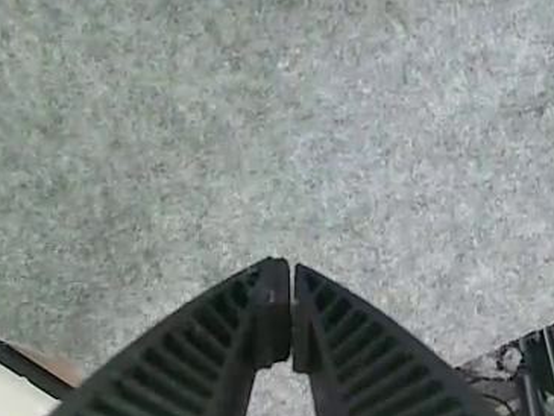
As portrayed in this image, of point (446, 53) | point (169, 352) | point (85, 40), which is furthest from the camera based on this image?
point (446, 53)

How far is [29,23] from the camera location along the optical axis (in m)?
0.241

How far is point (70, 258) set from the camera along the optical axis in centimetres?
26.0

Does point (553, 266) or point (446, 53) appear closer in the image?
point (446, 53)

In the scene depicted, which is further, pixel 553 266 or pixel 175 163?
pixel 553 266

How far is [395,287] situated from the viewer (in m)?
0.293

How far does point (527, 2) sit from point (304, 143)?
114 millimetres

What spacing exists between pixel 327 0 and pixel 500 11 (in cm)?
7.6

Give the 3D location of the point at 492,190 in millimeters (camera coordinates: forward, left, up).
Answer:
(294, -95, 7)

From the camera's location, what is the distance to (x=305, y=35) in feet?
0.862

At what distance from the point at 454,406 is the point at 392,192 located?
19.6 centimetres

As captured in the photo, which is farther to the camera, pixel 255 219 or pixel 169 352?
pixel 255 219

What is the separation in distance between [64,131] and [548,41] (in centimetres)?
20.1

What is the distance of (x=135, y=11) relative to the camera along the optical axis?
0.813ft

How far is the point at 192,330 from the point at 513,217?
221 millimetres

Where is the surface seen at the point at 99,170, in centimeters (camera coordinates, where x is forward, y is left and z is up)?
(25.6, 6.4, 1.4)

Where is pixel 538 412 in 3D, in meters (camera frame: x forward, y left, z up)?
(1.174, -0.452, -0.354)

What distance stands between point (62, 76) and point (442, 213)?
160 millimetres

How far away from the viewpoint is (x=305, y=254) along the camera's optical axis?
0.281m

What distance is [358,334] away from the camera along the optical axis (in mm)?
111

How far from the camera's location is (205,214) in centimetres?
26.8

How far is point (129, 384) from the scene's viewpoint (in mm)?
97

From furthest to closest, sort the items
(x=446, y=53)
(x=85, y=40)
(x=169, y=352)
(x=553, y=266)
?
(x=553, y=266) → (x=446, y=53) → (x=85, y=40) → (x=169, y=352)
